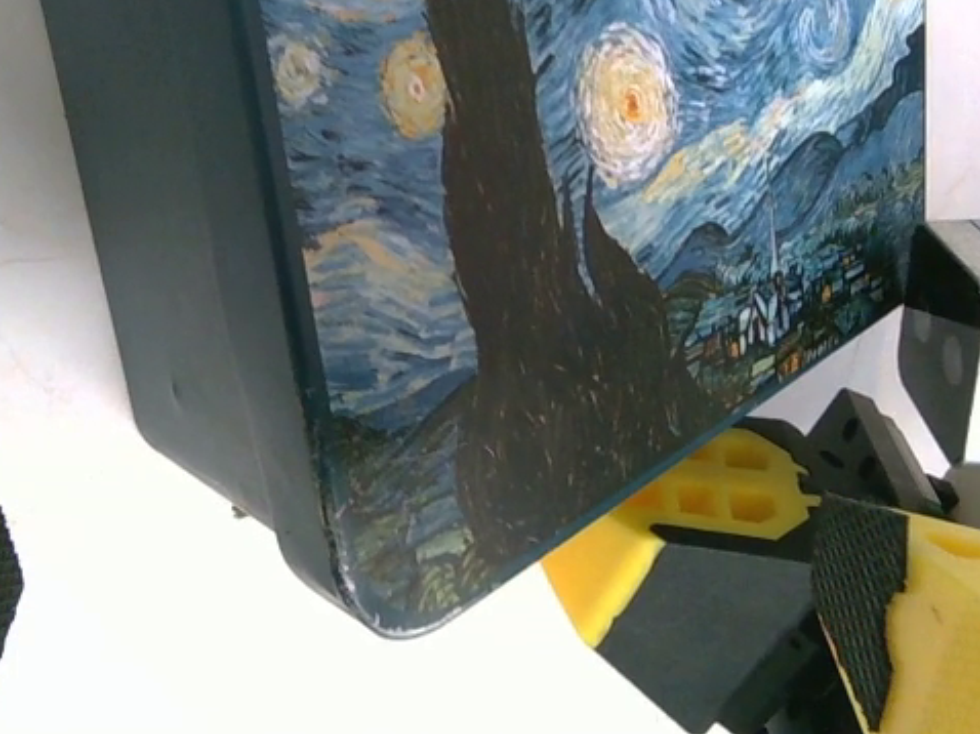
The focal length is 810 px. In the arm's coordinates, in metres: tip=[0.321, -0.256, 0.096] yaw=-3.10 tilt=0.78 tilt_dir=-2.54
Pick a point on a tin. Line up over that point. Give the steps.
Tin: pixel (560, 68)
Spot straight below the gripper: (410, 551)
Error right in the image ≈ 0.021 m
Error up in the image ≈ 0.056 m
Image right, in the arm's axes = (cos(yaw), sin(yaw)) = (cos(-3.10), sin(-3.10)) = (-0.999, -0.042)
Image up, in the arm's axes = (-sin(yaw), cos(yaw)) = (0.042, -0.999)
Move = error right × image right + error up × image up = 0.021 × (-0.999, -0.042) + 0.056 × (0.042, -0.999) = (-0.019, -0.057) m
New position = tip + move = (0.321, -0.256) + (-0.019, -0.057) = (0.302, -0.313) m
Length of the move = √((-0.019)² + (-0.057)²) = 0.060 m
Already lined up (within 0.02 m)? 0.060 ≥ 0.02, so no
